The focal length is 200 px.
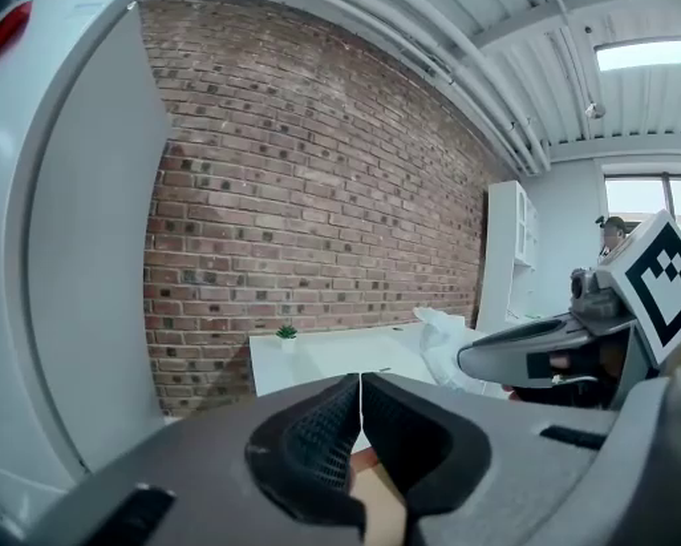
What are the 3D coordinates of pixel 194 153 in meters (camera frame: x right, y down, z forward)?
(-0.562, -0.452, 0.617)

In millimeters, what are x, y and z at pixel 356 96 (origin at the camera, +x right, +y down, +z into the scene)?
(69, -959, 884)

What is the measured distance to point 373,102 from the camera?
36.86 inches

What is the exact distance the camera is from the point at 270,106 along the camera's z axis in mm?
713

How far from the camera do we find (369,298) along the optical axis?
1041mm

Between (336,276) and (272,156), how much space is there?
598 millimetres

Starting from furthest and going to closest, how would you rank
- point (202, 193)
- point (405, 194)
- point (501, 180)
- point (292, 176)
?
point (501, 180), point (405, 194), point (292, 176), point (202, 193)

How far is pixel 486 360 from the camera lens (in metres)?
0.125

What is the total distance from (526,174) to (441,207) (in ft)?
6.956

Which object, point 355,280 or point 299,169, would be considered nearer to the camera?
point 299,169

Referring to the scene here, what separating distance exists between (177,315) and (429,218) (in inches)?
55.71

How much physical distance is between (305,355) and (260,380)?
145 mm

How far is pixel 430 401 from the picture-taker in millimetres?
65

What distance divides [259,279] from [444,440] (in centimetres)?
82.0

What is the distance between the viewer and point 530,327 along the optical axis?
0.135 m

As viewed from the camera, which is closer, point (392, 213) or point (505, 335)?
point (505, 335)

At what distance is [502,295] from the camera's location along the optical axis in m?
1.353

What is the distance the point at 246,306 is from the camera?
0.768 m

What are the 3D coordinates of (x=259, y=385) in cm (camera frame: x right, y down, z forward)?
(-21.2, 28.9, 46.3)

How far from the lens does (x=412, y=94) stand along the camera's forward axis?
1.058 meters

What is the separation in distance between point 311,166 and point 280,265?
1.481ft

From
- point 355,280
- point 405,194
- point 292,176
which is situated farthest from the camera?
point 405,194
